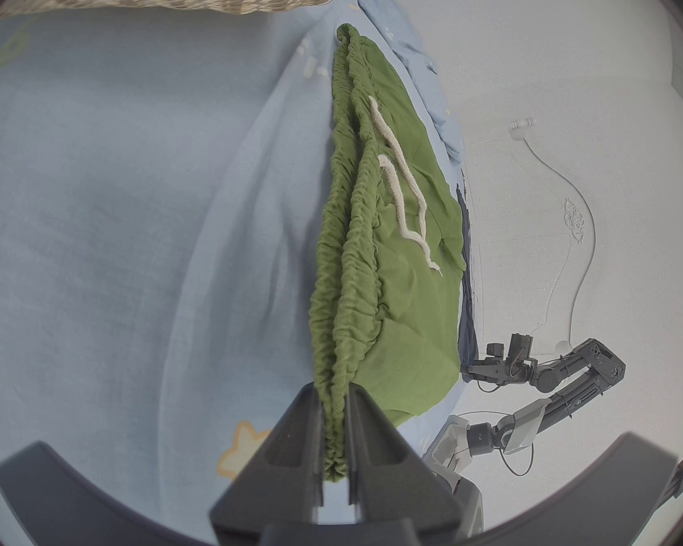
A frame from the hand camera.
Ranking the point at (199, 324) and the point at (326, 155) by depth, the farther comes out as the point at (326, 155).
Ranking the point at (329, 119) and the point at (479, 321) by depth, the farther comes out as the point at (479, 321).
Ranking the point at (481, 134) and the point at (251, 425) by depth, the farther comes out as the point at (481, 134).
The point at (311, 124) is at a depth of 123 mm.
